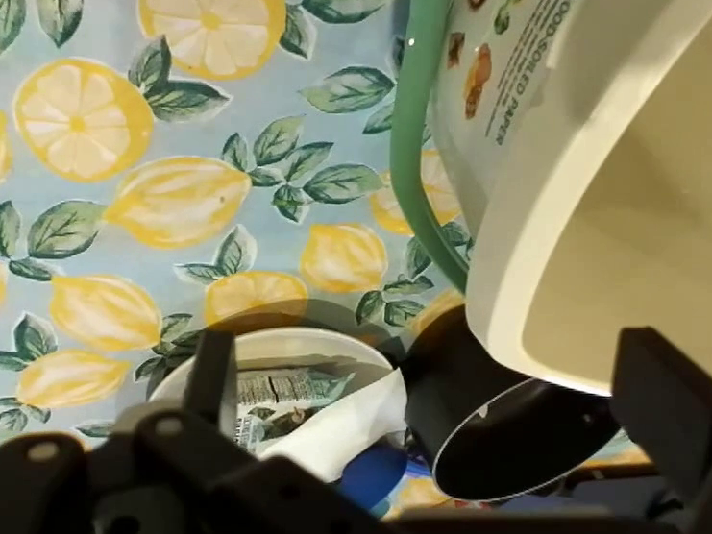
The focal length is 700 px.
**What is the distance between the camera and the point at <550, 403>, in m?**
About 0.696 meters.

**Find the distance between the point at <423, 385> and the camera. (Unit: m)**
Looks like 0.591 meters.

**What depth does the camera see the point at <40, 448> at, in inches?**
It's 4.0 inches away.

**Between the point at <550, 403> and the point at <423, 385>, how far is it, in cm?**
17.1 centimeters or so.

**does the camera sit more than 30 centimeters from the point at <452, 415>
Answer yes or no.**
yes

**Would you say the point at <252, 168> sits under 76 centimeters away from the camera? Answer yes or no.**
yes

